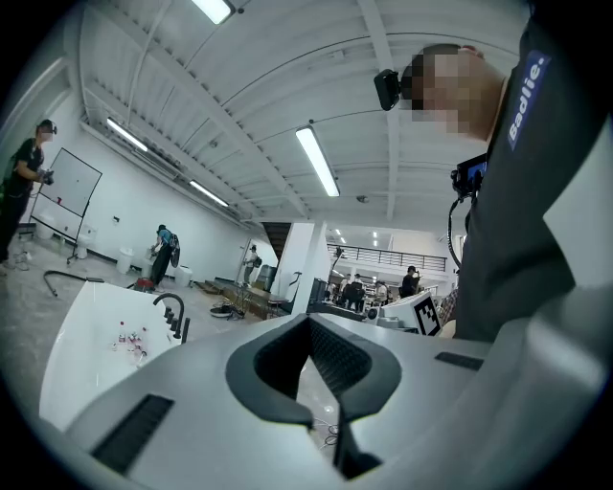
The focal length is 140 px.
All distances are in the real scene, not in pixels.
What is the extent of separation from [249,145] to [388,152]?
79.83 inches

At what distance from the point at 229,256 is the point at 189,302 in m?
3.043

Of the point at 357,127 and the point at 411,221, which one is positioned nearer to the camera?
the point at 357,127

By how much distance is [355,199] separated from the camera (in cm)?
281.6

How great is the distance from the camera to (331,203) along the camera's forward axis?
3.206 m

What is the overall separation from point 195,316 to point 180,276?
6.900 feet

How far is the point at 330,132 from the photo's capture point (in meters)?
1.567

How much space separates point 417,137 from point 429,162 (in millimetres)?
445

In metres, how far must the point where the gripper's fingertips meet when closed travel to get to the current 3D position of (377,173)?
2.459

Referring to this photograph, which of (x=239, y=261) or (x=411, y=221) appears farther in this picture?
(x=239, y=261)

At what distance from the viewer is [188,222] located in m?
3.881

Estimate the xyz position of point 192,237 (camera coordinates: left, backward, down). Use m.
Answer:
(3.842, -4.056, -0.212)

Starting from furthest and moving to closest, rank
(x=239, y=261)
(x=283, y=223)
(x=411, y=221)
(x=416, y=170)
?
(x=239, y=261), (x=283, y=223), (x=411, y=221), (x=416, y=170)

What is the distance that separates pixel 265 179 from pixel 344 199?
173.9 cm

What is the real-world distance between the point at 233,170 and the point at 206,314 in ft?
10.168

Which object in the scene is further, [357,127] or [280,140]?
[280,140]

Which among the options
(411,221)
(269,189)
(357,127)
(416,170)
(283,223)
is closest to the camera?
(357,127)

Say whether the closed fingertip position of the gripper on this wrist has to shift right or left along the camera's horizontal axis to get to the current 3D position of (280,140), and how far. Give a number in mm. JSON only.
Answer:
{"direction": "left", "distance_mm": 413}

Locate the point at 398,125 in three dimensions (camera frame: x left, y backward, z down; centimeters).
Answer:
(-90.3, -104.5, -117.5)

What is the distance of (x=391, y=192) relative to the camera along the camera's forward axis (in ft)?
6.688

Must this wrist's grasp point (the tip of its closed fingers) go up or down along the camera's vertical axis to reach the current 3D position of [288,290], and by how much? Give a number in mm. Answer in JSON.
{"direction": "down", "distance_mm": 1193}

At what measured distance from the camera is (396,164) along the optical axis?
1.516 meters

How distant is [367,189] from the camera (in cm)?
243.9

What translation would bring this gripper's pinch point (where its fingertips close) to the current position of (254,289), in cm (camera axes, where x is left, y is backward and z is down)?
(115.4, -281.7, 92.5)

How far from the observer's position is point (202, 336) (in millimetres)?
1626

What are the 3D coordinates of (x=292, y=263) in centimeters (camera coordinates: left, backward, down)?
(41.7, -397.1, 54.4)

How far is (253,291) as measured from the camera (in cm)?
269.4
